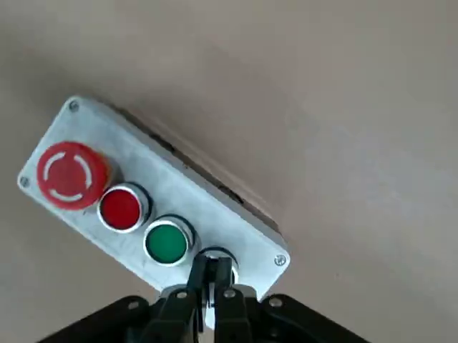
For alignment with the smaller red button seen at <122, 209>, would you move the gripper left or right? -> Should be left.
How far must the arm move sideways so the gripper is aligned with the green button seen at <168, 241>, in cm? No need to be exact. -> From here, 3 cm left.
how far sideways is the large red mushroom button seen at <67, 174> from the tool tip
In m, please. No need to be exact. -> Roughly 0.08 m left.
